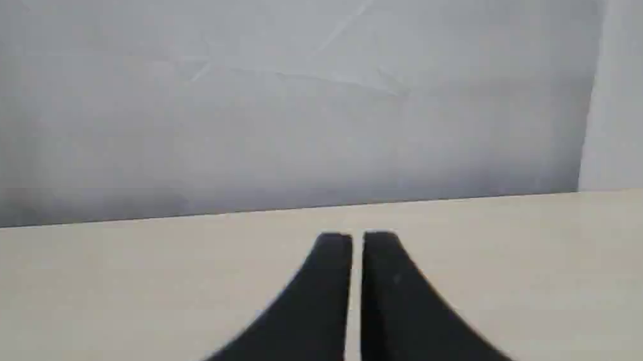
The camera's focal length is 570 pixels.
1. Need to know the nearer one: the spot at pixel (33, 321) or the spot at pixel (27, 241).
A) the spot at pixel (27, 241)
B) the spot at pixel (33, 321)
B)
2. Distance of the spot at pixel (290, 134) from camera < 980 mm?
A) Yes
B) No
A)
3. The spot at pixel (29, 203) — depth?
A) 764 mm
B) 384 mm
A)
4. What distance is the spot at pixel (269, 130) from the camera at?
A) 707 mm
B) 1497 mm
A)
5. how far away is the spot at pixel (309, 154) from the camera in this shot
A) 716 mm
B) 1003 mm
A)
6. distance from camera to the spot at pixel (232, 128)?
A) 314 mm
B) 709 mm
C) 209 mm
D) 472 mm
B)
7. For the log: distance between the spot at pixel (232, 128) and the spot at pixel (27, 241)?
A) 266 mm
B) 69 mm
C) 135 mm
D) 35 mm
A)
